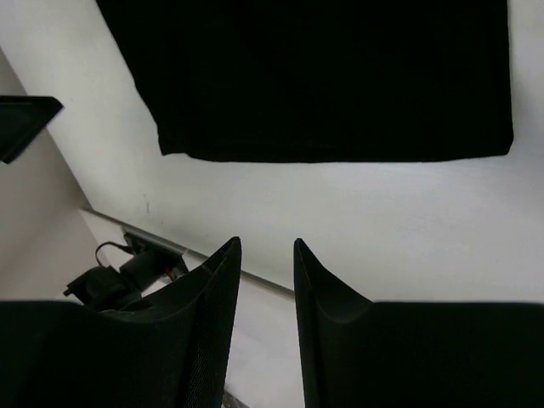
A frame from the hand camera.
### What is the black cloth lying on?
A white surface

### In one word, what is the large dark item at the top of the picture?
Cloth

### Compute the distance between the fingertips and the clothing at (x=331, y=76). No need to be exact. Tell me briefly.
About 13 centimeters straight-line.

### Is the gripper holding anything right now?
No, the gripper's jaws are open and empty.

